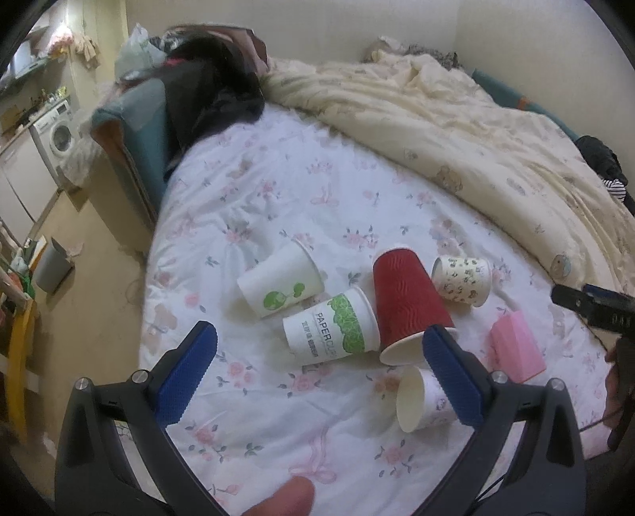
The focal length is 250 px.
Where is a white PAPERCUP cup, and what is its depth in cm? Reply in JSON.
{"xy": [331, 331], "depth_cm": 21.7}
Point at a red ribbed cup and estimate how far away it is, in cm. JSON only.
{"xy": [408, 301], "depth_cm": 22.9}
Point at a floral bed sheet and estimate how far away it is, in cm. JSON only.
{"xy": [277, 190], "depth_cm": 41.5}
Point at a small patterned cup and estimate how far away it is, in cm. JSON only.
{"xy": [462, 280], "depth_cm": 27.1}
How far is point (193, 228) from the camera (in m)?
0.34
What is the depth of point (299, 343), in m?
0.22
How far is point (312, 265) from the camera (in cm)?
25.6
